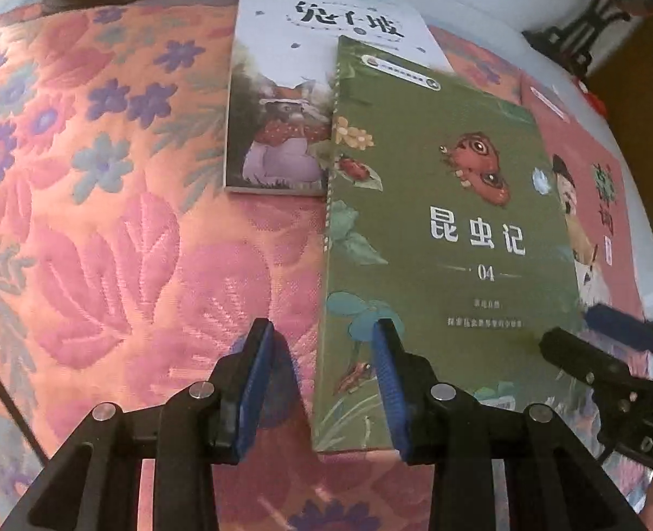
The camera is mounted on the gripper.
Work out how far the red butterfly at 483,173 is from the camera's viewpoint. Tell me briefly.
Somewhere near 172 millimeters.
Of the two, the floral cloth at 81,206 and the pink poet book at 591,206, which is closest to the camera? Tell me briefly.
Closer: the floral cloth
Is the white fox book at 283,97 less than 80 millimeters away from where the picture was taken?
no
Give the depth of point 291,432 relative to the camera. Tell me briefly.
About 115 millimeters from the camera.
